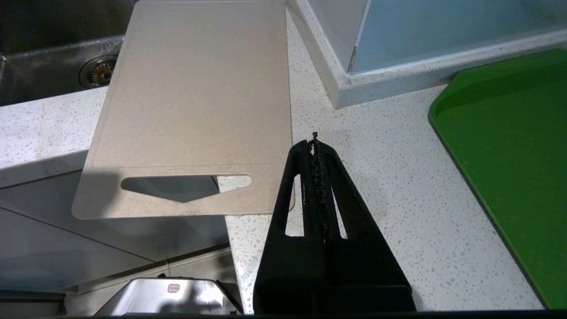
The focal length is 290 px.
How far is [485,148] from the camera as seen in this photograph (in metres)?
0.36

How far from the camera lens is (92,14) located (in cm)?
66.6

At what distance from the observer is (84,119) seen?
375 mm

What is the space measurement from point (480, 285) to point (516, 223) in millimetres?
89

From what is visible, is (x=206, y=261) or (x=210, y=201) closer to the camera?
(x=210, y=201)

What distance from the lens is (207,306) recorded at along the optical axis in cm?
75.3

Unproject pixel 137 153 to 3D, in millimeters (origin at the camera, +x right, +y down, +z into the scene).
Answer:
(-174, -9, 344)

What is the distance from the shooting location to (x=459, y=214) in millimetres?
319

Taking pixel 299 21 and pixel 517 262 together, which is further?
pixel 299 21

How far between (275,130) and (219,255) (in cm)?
77.6

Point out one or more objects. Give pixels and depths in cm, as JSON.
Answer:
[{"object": "speckled white counter", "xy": [376, 186], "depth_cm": 33.3}]

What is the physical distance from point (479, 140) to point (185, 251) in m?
0.84

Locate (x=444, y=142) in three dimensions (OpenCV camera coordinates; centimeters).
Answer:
(19.8, -2.2, 34.9)

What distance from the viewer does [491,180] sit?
13.25 inches

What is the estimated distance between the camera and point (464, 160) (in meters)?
0.35

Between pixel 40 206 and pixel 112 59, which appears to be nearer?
pixel 40 206

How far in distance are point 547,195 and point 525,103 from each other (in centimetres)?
13.6

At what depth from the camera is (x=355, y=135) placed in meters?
0.36
